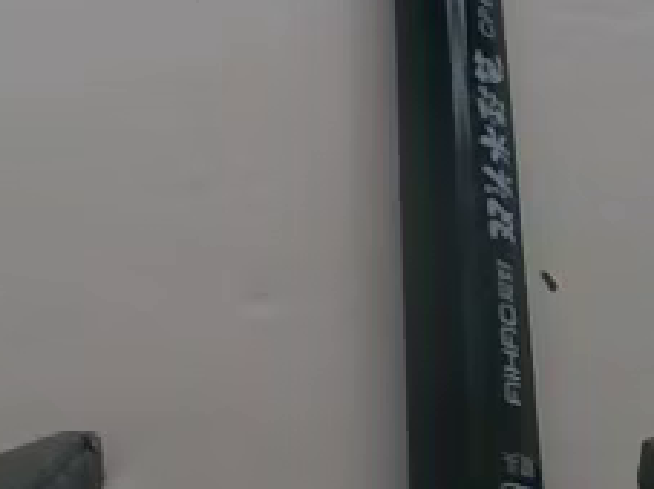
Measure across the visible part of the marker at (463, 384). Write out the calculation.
True span ≈ 1.2 cm
Endpoints: (405, 387), (534, 382)
Apparent span = √((534 - 405)² + (387 - 382)²) = 129 px
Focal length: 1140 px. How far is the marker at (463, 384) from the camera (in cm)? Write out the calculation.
Distance = focal length × true span / apparent span = 1140 × 1.2 / 129 = 10.6 cm
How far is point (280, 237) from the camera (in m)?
0.117
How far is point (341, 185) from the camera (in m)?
0.119
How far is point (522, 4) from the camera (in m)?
0.126
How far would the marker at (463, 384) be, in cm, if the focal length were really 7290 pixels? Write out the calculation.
Distance = focal length × true span / apparent span = 7290 × 1.2 / 129 = 67.8 cm
